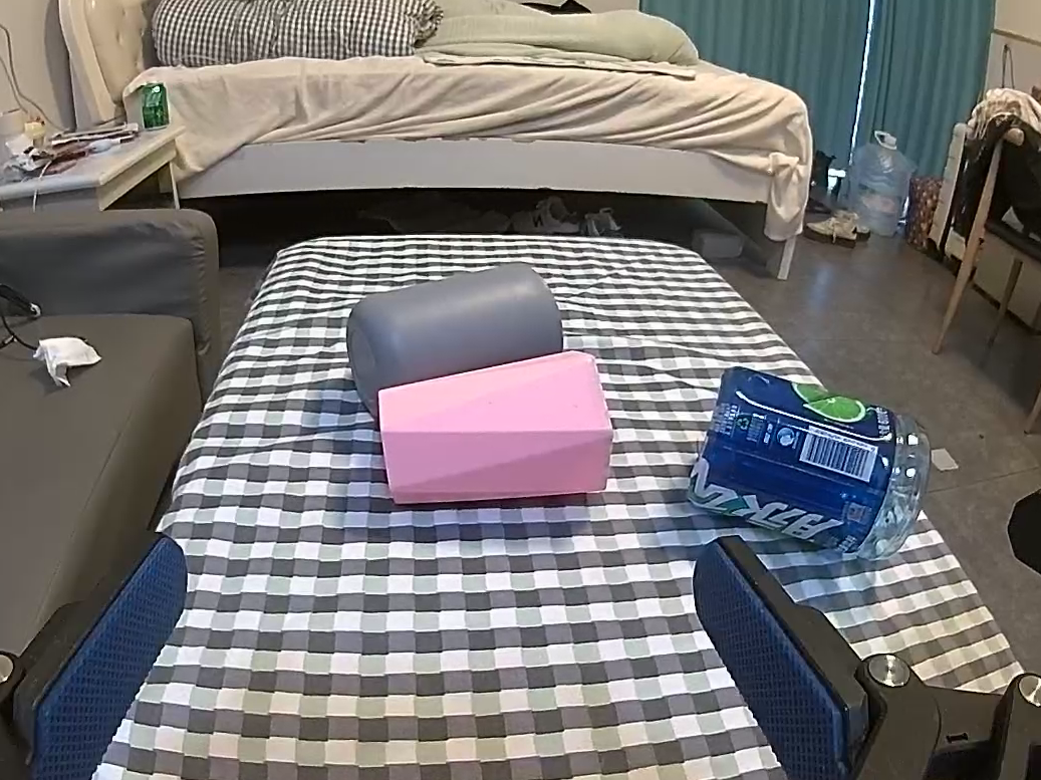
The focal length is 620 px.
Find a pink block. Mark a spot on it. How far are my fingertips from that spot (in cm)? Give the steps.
Where the fingertips would meet: pixel (438, 523), depth ~ 13.1 cm
Pink block: pixel (520, 430), depth ~ 25.3 cm
Forward = object depth - fingertip depth = 25.3 - 13.1 = 12.2 cm
Right of the fingertips ~ 3.3 cm
Down from the fingertips ~ -0.7 cm
Distance = sqrt(forward**2 + right**2 + down**2) = sqrt(12.2**2 + 3.3**2 + (-0.7)**2) = 12.7 cm
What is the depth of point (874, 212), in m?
2.319
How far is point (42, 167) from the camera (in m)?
1.043
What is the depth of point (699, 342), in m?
0.414
